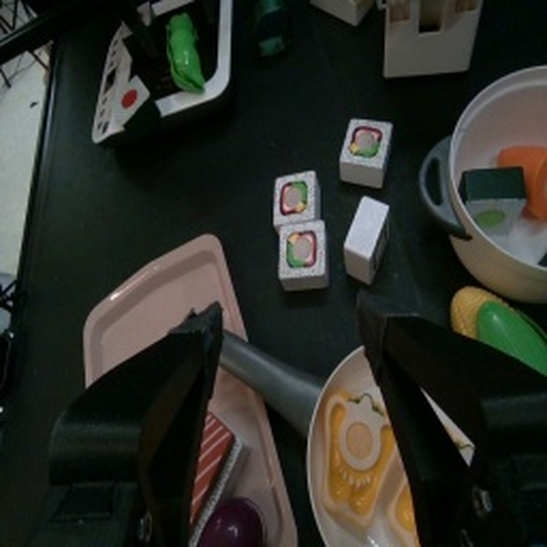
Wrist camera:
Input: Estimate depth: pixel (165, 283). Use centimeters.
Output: 31.5 centimeters
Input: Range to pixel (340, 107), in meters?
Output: 0.332 meters
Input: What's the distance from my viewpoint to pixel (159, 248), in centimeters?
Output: 33.2 centimeters
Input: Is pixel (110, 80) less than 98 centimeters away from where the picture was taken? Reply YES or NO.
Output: YES
